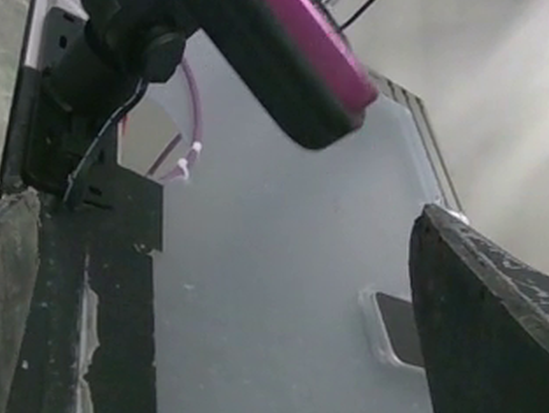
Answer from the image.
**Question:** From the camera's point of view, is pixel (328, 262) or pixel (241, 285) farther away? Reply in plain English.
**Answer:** Between pixel (328, 262) and pixel (241, 285), the one that lies farther from the camera is pixel (328, 262).

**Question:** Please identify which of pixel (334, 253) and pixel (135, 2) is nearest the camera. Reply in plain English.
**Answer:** Comparing how far pixel (334, 253) and pixel (135, 2) are from the camera, the nearer is pixel (135, 2).

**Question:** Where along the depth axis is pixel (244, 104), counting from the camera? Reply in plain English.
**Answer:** Measured from the camera, pixel (244, 104) is 754 millimeters away.

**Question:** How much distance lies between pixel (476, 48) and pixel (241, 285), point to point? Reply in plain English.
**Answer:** The Euclidean distance from pixel (476, 48) to pixel (241, 285) measures 768 millimeters.

